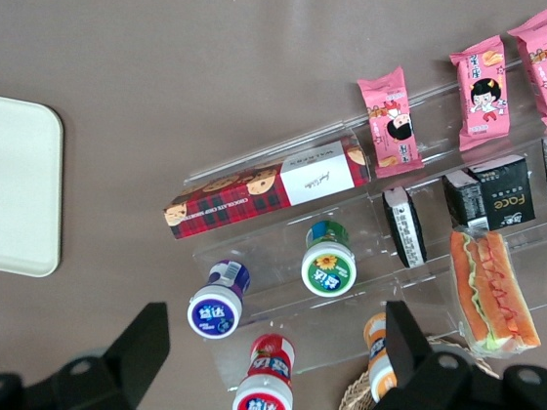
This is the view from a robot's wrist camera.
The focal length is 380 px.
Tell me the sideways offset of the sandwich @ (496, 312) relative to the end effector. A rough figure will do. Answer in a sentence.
I'd say 17cm to the right.
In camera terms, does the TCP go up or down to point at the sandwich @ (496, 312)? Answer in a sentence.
That's a move down.
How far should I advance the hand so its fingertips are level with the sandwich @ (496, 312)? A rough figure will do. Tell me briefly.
About 14cm, forward only.
